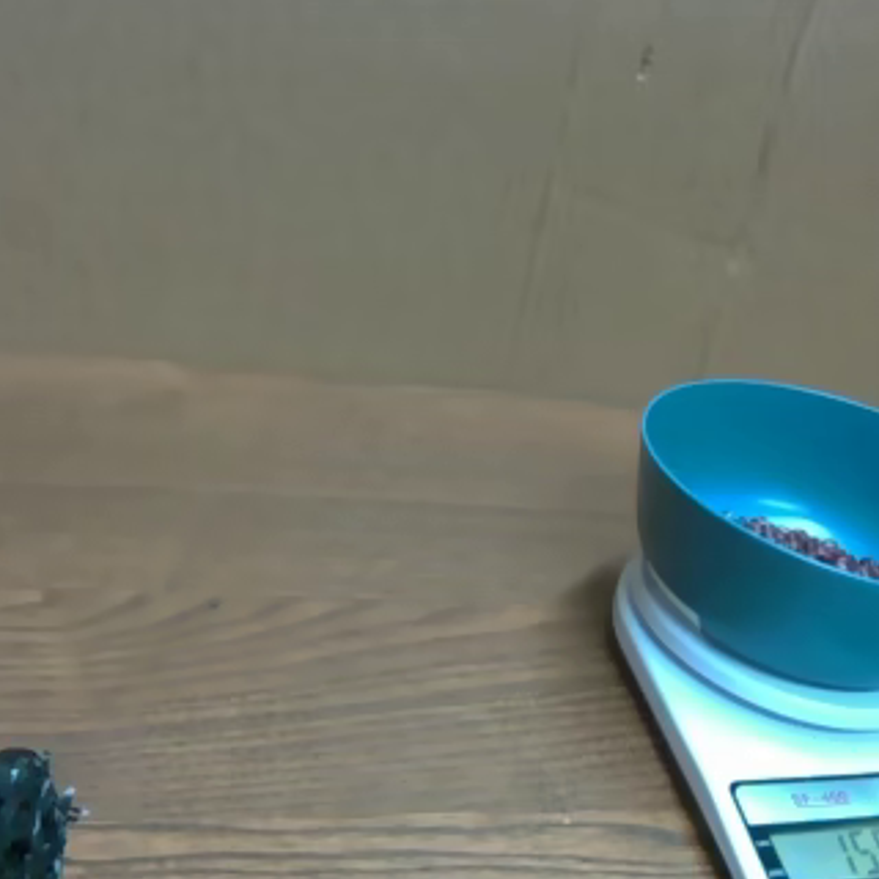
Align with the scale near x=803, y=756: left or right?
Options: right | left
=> right
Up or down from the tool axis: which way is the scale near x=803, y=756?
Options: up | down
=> down
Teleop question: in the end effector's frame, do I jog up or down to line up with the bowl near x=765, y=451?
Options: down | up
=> down
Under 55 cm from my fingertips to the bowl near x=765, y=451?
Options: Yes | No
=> Yes
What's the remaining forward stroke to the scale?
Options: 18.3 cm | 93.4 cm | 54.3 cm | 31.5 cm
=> 18.3 cm
